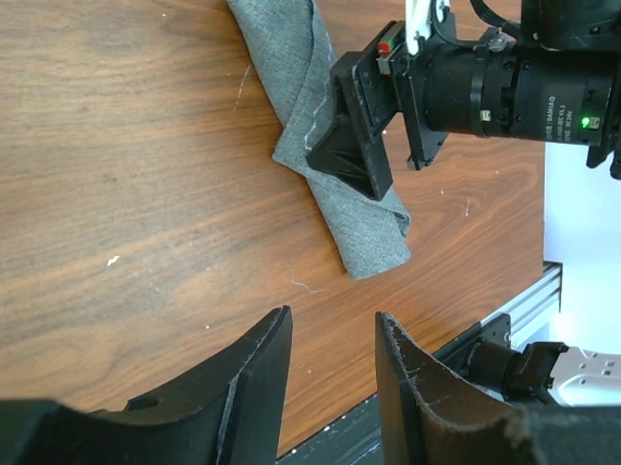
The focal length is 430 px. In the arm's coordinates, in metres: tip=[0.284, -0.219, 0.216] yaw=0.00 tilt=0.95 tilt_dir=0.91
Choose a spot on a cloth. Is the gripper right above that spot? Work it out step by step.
Cloth: at (277, 14)
Spot straight below the gripper: (152, 249)
Error right in the picture: about 0.079 m
Error up in the picture: about 0.165 m
Picture right, in the arm's axes = (cos(yaw), sin(yaw)) = (cos(0.00), sin(0.00)) = (1.000, 0.000)
Picture up, in the arm's axes = (-sin(yaw), cos(yaw)) = (0.000, 1.000)
Move = error right * picture right + error up * picture up = 0.079 * (1.000, 0.000) + 0.165 * (0.000, 1.000) = (0.079, 0.165) m
Goal = tip + move = (0.284, -0.219) + (0.079, 0.165) = (0.363, -0.054) m
Length of the move = sqrt(0.079^2 + 0.165^2) = 0.183 m
Lined up (within 0.02 m)? 0.183 >= 0.02, so no
